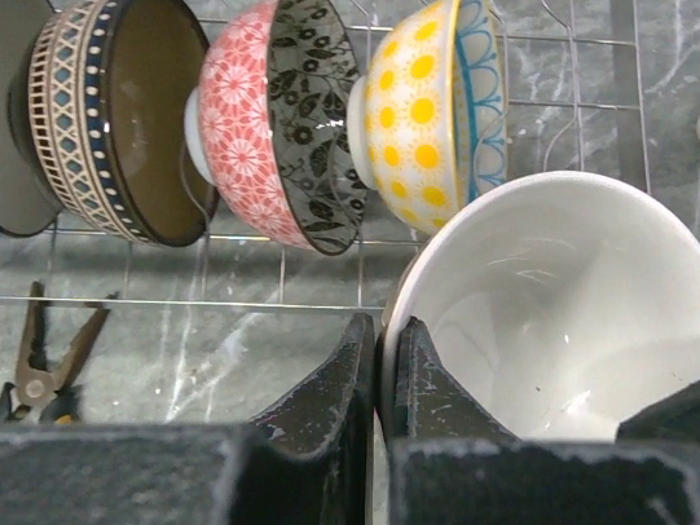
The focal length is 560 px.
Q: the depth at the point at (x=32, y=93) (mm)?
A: Around 218 millimetres.
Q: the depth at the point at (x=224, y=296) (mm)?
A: Around 333 millimetres.
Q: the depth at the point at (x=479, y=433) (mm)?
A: Around 74 millimetres.
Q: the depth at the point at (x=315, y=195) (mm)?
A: Around 299 millimetres.
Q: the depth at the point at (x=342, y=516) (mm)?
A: Around 57 millimetres.
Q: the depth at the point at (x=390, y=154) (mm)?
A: Around 216 millimetres.
